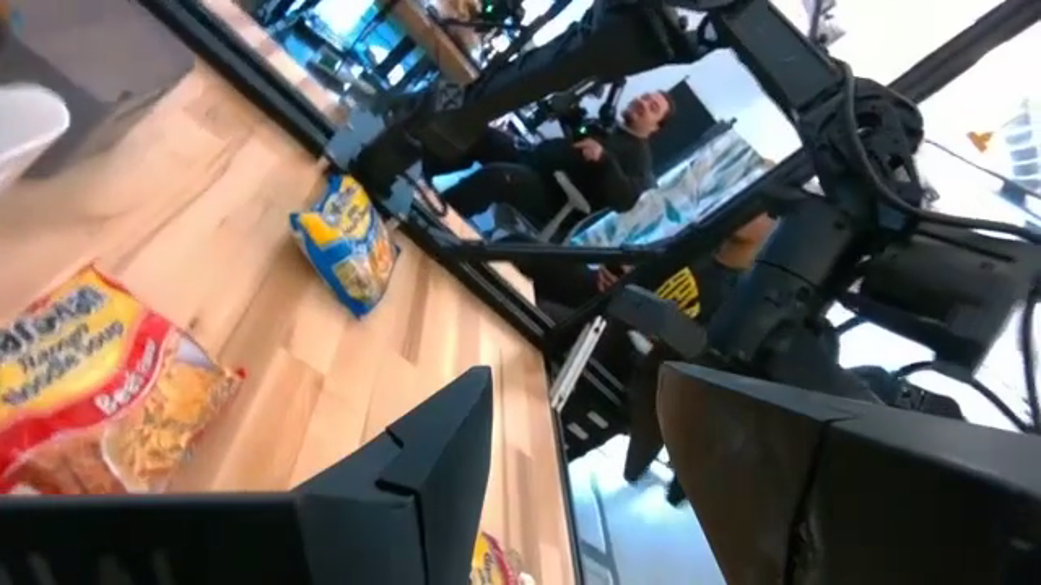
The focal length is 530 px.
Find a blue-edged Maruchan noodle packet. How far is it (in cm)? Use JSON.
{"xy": [342, 233], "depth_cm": 49.1}
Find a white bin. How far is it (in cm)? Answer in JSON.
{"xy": [34, 112], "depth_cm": 27.0}
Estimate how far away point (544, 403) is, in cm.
75.0
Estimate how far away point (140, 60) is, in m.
0.435
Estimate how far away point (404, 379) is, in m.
0.514
